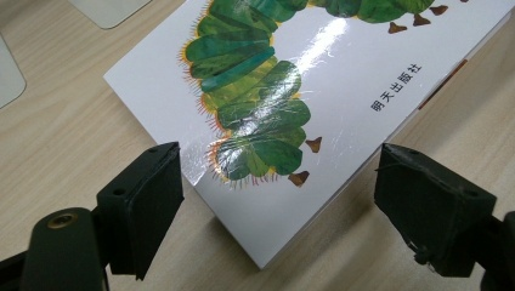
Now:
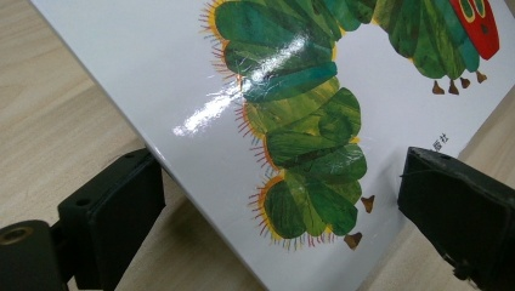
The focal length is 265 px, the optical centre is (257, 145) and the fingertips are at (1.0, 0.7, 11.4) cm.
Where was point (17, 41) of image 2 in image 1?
[64, 69]
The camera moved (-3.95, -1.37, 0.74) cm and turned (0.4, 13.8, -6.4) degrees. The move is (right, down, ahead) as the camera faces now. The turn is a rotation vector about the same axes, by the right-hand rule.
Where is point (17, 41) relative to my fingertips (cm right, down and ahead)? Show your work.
In image 1: (64, 69)
Lens distortion: small
Without the rotation = (64, 69) rotated by (-0.4, -13.8, 6.4) degrees = (-43, 22)
Disparity in x = -43 - 17 = -60 px
Pixels from centre = -43 - 257 = -300 px
Depth = (focal length * move right - pixels from centre * move ahead) / disparity = (265 * (-3.95) - (-300) * 0.74) / (-60) = (-1046.75 - (-222)) / (-60) = -824.75 / (-60) = 13.7 cm
Right of the camera = (x - centre x) * depth / focal length = (17 - 257) * 13.7 / 265 = -12.4 cm
Down from the camera = (y - centre y) * depth / focal length = (41 - 145) * 13.7 / 265 = -5.4 cm
From the fingertips = (right, down, depth) - fingertips = (-12.4, -5.4, 13.7) - (1.0, 0.7, 11.4) = (-13.4, -6.1, 2.3) cm
Is that point where the fingertips would close? no
